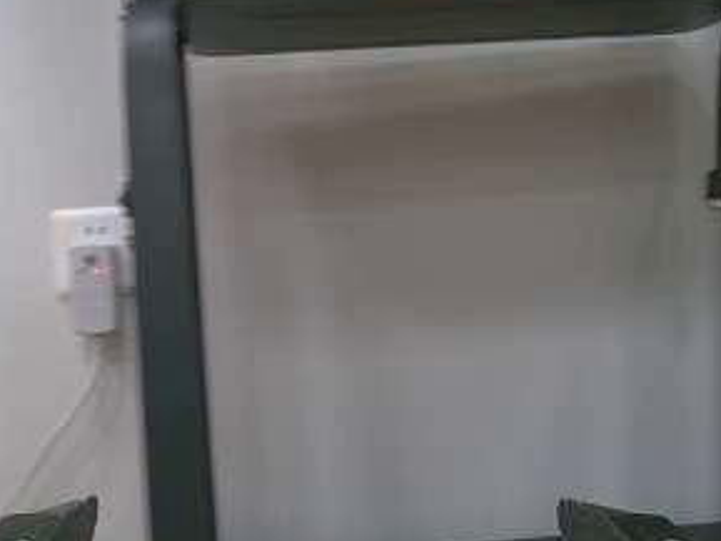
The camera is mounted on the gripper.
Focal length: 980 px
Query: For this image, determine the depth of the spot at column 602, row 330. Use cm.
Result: About 99.9cm.
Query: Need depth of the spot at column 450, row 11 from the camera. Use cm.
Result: About 76.0cm.
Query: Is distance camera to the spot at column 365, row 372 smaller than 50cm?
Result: No.
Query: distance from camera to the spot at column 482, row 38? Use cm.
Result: About 88.4cm.
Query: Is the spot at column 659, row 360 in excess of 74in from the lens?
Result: No.
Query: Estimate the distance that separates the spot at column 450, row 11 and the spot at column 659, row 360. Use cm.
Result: About 44.5cm.
